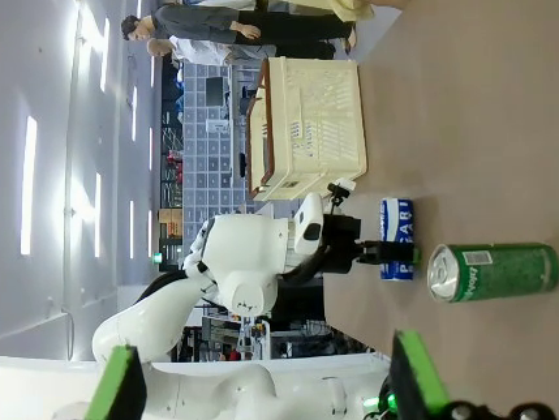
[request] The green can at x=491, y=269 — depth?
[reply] 380mm
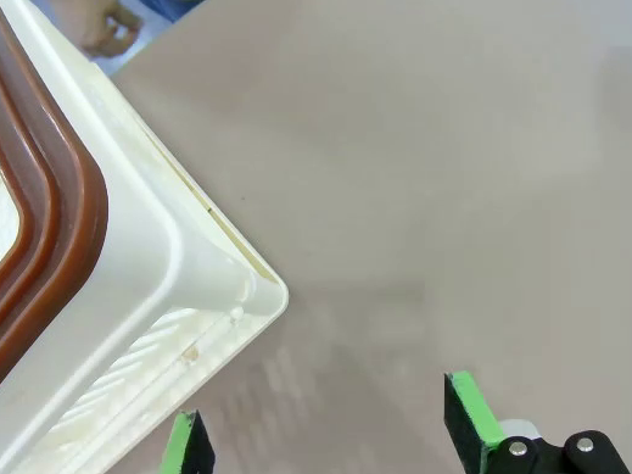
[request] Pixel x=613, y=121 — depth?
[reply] 279mm
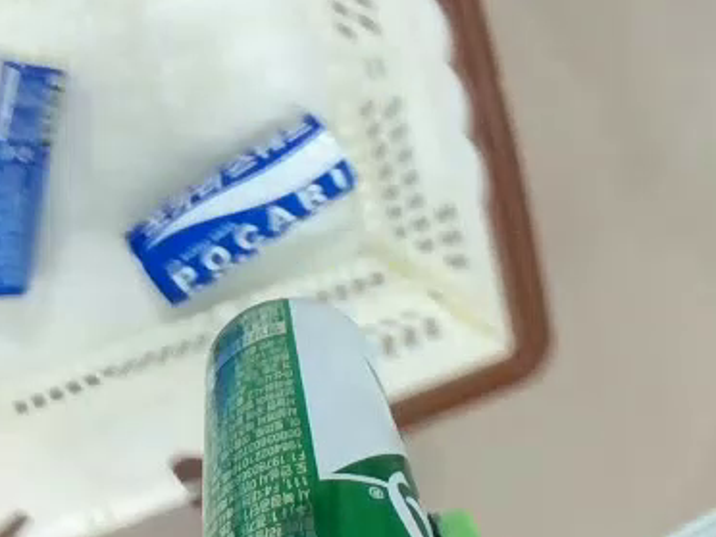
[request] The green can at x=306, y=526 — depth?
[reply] 123mm
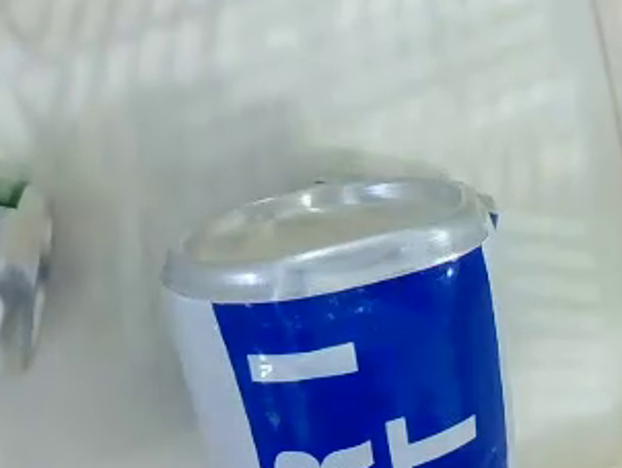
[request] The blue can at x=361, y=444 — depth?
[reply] 98mm
